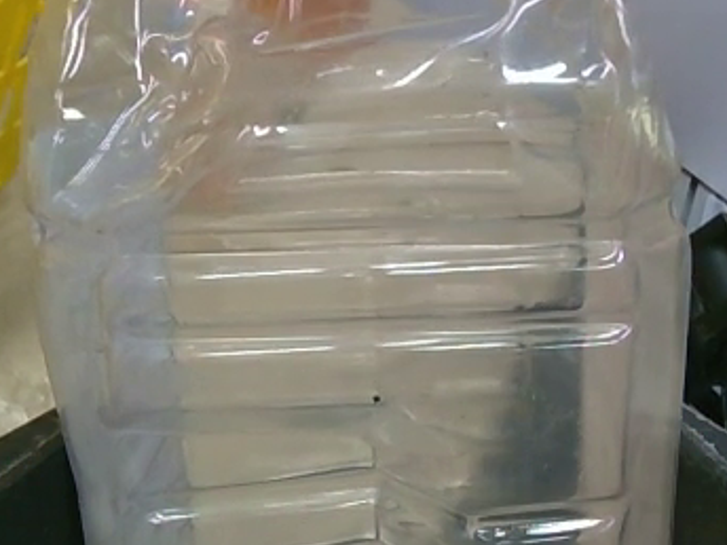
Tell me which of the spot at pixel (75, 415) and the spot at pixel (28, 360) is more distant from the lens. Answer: spot at pixel (28, 360)
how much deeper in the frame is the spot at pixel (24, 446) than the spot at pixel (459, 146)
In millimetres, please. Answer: 21
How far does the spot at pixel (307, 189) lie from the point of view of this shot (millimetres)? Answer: 90
